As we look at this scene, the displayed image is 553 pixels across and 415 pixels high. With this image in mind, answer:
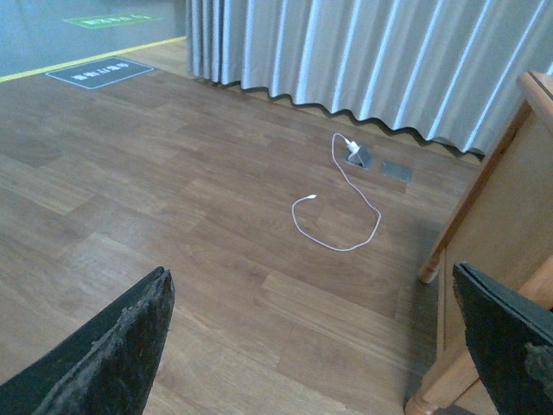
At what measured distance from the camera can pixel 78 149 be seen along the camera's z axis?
1.20 m

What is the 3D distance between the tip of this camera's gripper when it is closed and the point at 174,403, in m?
0.59

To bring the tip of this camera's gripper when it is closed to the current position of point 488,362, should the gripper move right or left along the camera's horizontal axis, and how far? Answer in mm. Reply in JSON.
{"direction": "right", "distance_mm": 43}

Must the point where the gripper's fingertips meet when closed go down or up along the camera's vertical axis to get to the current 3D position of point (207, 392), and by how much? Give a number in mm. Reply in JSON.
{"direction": "down", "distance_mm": 291}

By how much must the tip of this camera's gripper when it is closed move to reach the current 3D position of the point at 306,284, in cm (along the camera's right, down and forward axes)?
(6.3, 15.3, 73.1)

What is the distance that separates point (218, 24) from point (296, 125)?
638mm

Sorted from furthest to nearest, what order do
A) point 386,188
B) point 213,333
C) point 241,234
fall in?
point 386,188, point 241,234, point 213,333

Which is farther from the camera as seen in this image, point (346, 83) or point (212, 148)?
point (346, 83)

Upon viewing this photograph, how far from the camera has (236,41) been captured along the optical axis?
171.9cm

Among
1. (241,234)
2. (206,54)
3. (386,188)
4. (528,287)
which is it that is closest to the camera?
(528,287)

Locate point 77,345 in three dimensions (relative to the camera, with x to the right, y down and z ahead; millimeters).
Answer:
(-40, 26, 68)

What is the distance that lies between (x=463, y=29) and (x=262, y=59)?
35.56 inches

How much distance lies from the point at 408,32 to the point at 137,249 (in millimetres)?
1391

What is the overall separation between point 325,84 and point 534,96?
1.32 meters

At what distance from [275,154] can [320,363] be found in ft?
2.85

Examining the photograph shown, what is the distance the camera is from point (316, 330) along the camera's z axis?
0.73 m

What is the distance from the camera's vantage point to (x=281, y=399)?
60.1cm

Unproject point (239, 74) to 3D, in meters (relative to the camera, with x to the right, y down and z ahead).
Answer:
(-0.195, -0.734, 1.833)

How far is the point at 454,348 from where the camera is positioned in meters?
0.48

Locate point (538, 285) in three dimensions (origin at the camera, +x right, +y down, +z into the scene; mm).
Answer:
(275, 77, 358)

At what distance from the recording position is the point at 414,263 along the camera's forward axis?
951 mm

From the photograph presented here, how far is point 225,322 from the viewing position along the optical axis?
719 millimetres

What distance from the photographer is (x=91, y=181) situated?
3.453 ft

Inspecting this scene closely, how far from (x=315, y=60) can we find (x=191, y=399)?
1528mm

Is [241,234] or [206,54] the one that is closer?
[241,234]

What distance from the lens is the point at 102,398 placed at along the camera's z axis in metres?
0.07

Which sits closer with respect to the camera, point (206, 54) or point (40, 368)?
point (40, 368)
